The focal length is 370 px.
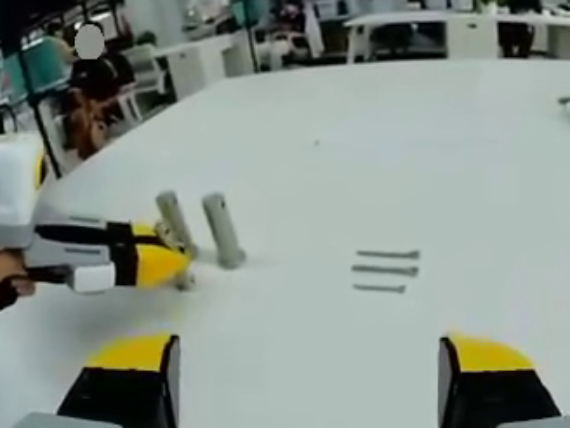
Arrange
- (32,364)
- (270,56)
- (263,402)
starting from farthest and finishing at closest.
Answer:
(270,56)
(32,364)
(263,402)

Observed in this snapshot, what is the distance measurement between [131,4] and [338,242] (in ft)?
20.533

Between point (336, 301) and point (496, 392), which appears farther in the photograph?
point (336, 301)

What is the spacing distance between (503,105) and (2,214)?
68.9cm

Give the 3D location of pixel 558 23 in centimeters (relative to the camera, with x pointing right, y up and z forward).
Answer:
(235.9, 155.6, 218.0)

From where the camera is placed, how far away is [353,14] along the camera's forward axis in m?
4.665

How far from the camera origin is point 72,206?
495mm

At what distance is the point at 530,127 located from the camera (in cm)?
44.9

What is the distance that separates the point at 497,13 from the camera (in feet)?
8.394

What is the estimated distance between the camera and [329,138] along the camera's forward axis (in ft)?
1.750

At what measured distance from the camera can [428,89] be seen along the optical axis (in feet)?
2.219

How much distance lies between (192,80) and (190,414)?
11.649ft

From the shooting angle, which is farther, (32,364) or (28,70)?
(28,70)

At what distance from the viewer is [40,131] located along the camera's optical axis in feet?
5.153

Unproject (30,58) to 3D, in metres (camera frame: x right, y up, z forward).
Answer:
(-1.291, 0.739, 1.399)

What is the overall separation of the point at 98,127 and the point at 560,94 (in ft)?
7.573

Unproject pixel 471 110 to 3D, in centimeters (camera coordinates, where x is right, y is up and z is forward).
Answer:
(31.2, 16.6, 53.9)

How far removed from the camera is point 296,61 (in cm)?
434.6

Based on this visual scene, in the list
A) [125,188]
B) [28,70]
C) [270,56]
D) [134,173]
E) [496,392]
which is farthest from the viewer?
[270,56]

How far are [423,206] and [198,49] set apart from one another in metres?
3.384

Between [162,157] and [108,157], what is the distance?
0.497 ft

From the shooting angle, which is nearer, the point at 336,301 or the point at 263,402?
the point at 263,402

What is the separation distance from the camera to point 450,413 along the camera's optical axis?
7.1 centimetres
